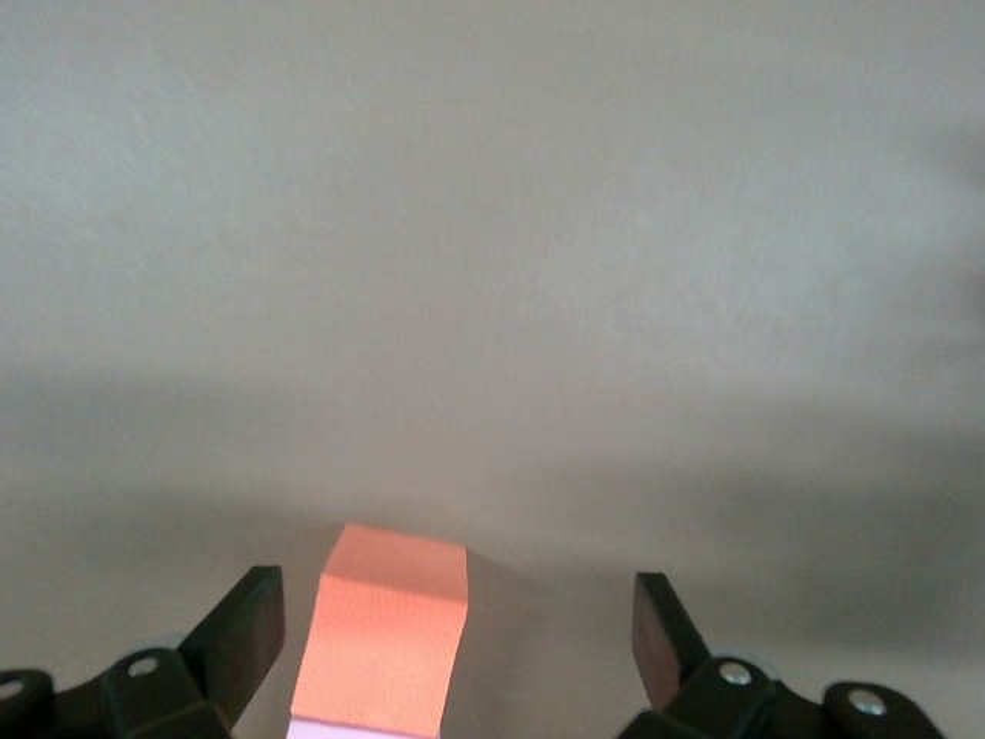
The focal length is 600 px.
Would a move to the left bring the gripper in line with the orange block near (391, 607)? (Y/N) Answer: Y
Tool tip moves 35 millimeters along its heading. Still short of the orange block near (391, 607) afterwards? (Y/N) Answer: Y
